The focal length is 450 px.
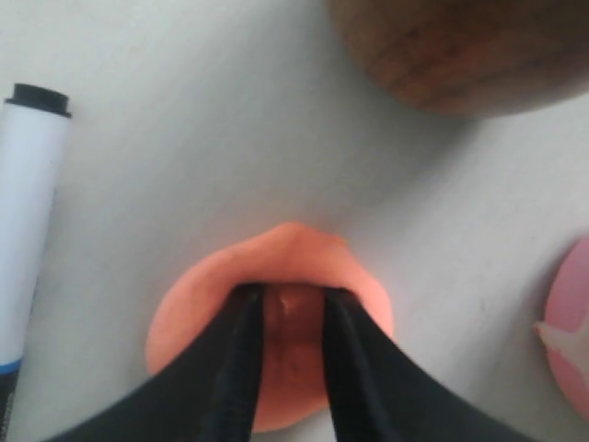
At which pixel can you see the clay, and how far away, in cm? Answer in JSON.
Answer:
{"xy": [295, 250], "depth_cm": 10.8}

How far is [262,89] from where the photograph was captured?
0.352ft

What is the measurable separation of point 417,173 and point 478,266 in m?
0.028

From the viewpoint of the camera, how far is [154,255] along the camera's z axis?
10.9 cm

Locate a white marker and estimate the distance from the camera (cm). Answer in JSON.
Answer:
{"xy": [28, 229], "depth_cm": 9.9}

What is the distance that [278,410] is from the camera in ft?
0.369

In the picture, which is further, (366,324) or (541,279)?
(541,279)

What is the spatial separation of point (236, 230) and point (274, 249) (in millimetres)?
10

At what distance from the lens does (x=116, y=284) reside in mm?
109

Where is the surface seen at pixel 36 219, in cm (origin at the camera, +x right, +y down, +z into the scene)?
(-5.6, 0.4, 10.1)

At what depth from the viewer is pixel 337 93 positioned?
0.108m

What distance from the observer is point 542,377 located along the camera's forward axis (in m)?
0.115

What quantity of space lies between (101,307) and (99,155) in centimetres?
3.6

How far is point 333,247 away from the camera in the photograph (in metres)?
0.110

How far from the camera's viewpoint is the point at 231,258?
107mm

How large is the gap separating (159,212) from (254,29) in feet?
0.160

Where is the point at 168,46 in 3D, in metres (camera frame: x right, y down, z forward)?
(-0.029, -0.036, 0.106)
